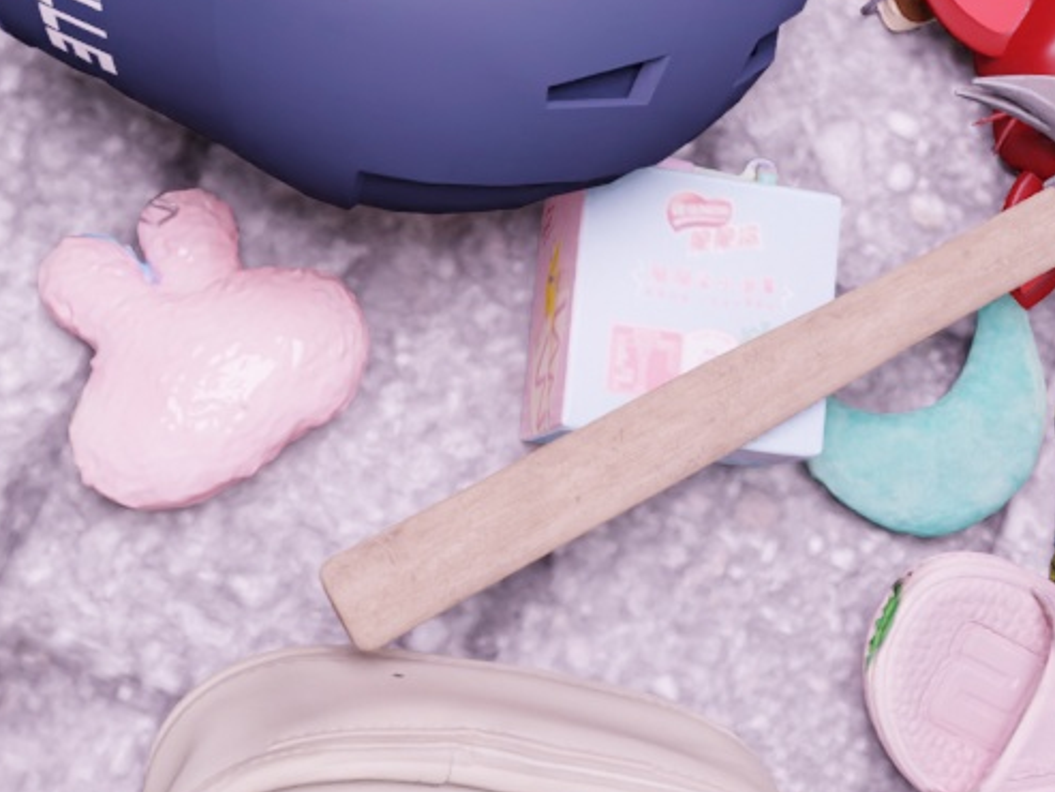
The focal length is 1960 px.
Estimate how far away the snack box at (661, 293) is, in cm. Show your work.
Endpoints: (535, 293), (836, 293)
Real size ≈ 10.7 cm
Size in the image = 836 - 535 = 301 px
Depth = focal length · real size / size in the image = 1960 · 10.7 / 301 = 69.7 cm
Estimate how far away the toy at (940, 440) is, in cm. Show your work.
Endpoints: (809, 473), (1033, 336)
Real size ≈ 10.0 cm
Size in the image = √((1033 - 809)² + (473 - 336)²) = 263 px
Depth = focal length · real size / size in the image = 1960 · 10.0 / 263 = 74.5 cm
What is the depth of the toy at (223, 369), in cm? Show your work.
Endpoints: (48, 315), (363, 317)
Real size ≈ 10.7 cm
Size in the image = √((363 - 48)² + (317 - 315)²) = 315 px
Depth = focal length · real size / size in the image = 1960 · 10.7 / 315 = 66.6 cm
